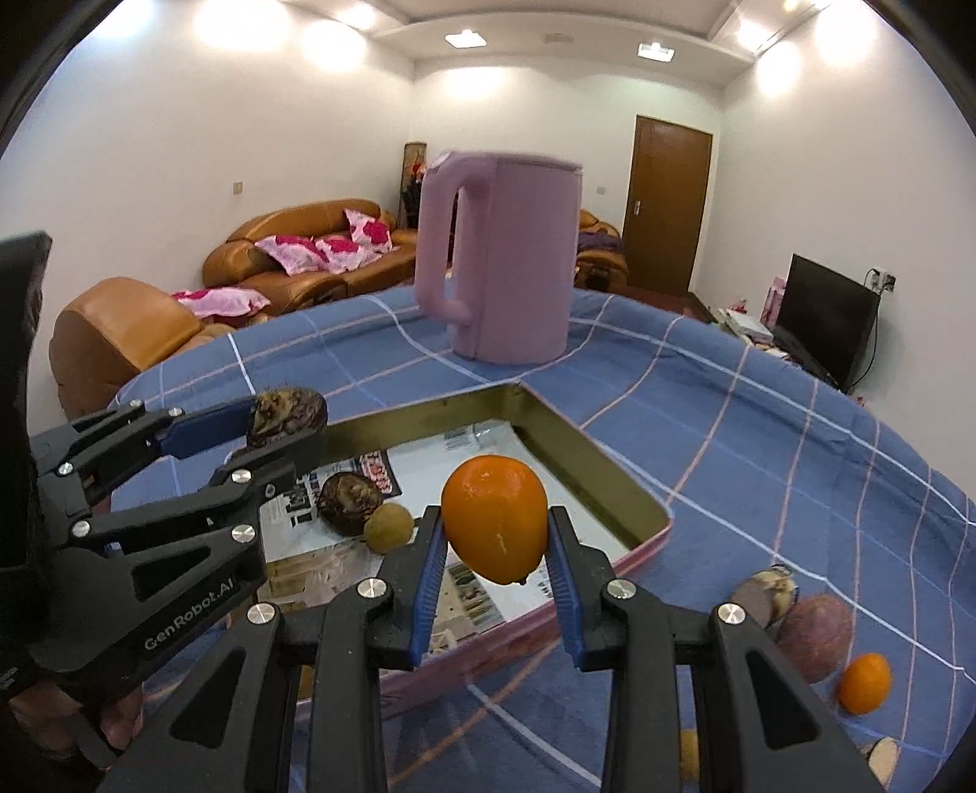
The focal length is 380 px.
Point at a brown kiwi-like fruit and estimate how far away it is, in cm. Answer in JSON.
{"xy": [351, 496], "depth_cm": 18.8}
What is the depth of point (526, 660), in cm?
14.5
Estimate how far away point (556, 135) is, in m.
3.18
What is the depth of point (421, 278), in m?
0.31
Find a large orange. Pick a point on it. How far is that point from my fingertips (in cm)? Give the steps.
Where the fingertips would meet: at (495, 522), depth: about 12.9 cm
Large orange: at (493, 502), depth: about 10.5 cm
Forward = object depth - fingertip depth = 10.5 - 12.9 = -2.4 cm
Right of the fingertips: about -0.1 cm
Down from the fingertips: about -1.3 cm
Total distance = sqrt(forward^2 + right^2 + down^2) = sqrt((-2.4)^2 + (-0.1)^2 + (-1.3)^2) = 2.7 cm
